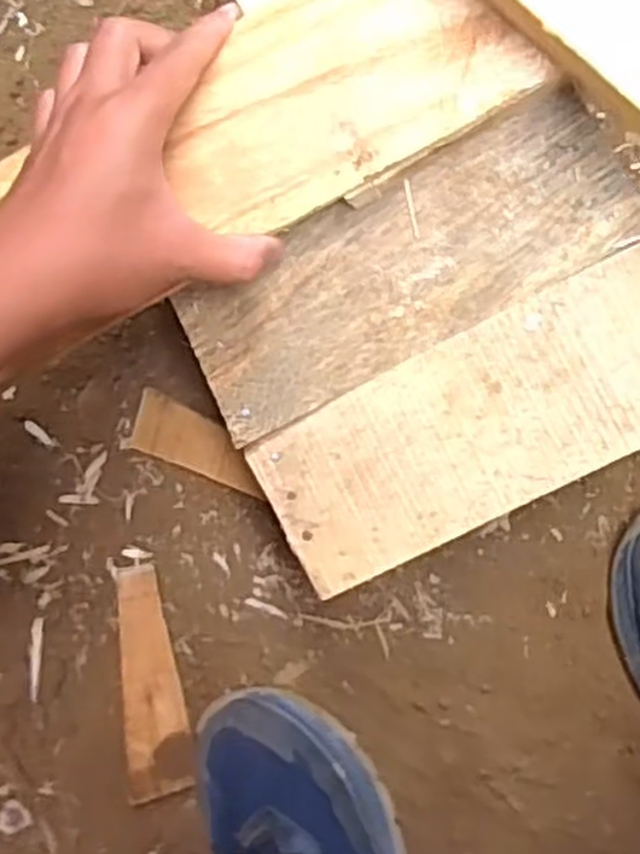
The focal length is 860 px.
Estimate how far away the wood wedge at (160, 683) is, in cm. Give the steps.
Opposite edges: (141, 564), (166, 797)
True size ≈ 15.9 cm
Size in pixels = √((166 - 141)² + (797 - 564)²) = 234 px
Depth = focal length · true size / size in pixels = 860 · 15.9 / 234 = 58.4 cm
